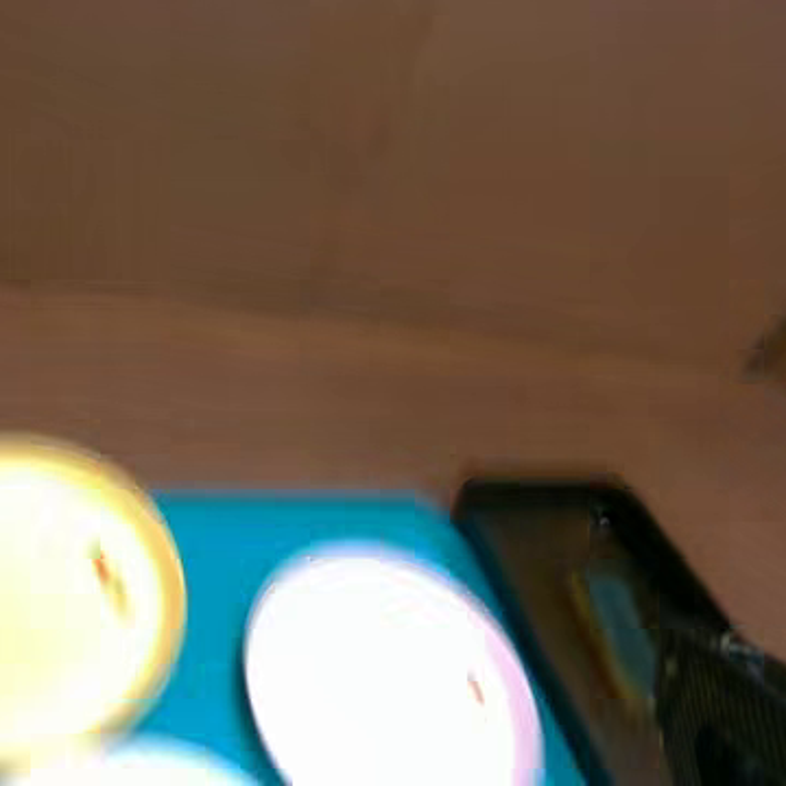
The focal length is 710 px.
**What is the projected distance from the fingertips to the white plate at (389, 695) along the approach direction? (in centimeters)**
about 23.5 cm

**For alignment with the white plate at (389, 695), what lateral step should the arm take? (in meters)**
right: 0.046 m

